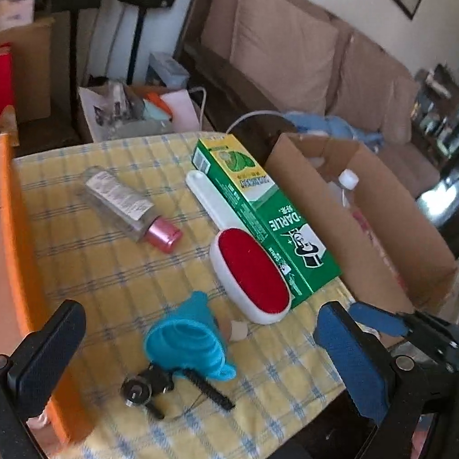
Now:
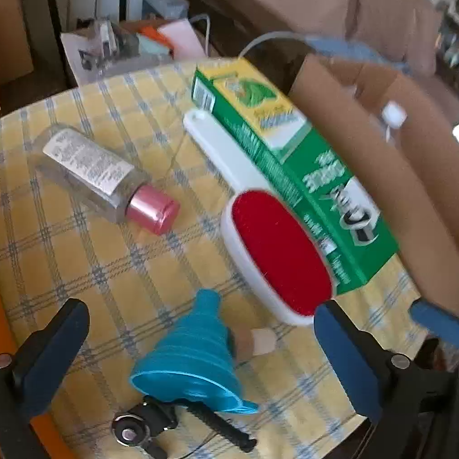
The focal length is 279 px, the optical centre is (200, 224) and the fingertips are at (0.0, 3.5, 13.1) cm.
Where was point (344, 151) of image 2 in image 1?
[301, 206]
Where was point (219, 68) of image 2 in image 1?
[214, 141]
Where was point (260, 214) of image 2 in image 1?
[238, 244]
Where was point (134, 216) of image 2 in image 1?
[151, 238]
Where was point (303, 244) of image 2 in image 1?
[269, 266]
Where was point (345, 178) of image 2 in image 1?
[300, 223]
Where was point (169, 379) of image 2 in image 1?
[169, 351]
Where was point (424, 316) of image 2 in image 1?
[360, 312]
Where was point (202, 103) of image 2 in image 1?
[200, 166]
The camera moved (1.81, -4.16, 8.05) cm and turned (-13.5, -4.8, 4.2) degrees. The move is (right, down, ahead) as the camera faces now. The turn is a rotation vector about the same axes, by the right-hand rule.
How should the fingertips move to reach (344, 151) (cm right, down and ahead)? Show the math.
Same point in image 1: (301, 206)
Lens distortion: too large to triangulate
Depth ≈ 26.5 cm
Right of the camera ≈ 15.5 cm
Down from the camera ≈ -7.9 cm
Offset = (right, down, depth) − fingertips = (15.5, -7.9, 26.5) − (0.0, 3.5, 13.1) = (15.5, -11.4, 13.4) cm
Between the fingers? no
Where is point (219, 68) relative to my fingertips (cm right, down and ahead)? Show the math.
Same point in image 1: (214, 141)
Lens distortion: too large to triangulate
Depth ≈ 23.3 cm
Right of the camera ≈ 1.7 cm
Down from the camera ≈ -14.7 cm
Offset = (right, down, depth) − fingertips = (1.7, -14.7, 23.3) − (0.0, 3.5, 13.1) = (1.7, -18.2, 10.2) cm
Between the fingers? no
